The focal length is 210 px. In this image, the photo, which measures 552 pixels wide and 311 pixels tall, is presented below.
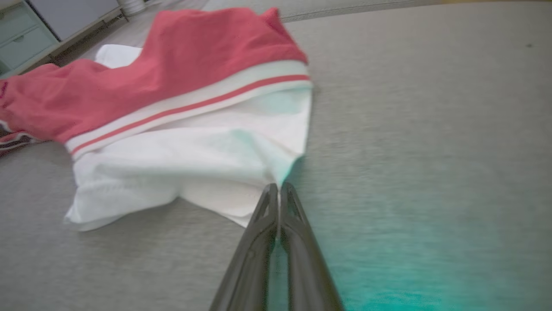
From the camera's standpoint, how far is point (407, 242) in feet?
0.267

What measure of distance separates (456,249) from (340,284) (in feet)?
0.148

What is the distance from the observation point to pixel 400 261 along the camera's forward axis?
7.8 centimetres

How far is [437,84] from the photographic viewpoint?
130 millimetres

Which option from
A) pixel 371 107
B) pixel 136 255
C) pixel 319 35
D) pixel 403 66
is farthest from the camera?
pixel 319 35

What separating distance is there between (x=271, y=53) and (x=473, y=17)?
0.213m

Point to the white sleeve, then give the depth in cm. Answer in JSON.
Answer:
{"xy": [194, 164], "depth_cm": 10.3}

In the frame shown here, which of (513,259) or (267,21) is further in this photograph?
(267,21)

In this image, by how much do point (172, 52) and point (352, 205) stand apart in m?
0.135

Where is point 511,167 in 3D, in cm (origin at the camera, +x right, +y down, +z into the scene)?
(10.5, -0.2, 9.1)

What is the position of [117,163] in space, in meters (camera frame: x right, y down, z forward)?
(-0.078, -0.005, 0.103)

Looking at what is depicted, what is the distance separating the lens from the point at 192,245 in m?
0.096

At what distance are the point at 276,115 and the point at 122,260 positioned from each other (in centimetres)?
11.0

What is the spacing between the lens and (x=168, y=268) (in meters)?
0.092

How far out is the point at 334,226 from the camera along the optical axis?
0.090 m

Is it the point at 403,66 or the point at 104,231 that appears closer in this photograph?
the point at 104,231

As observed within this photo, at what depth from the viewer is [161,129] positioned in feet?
0.439

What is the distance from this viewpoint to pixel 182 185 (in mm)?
110
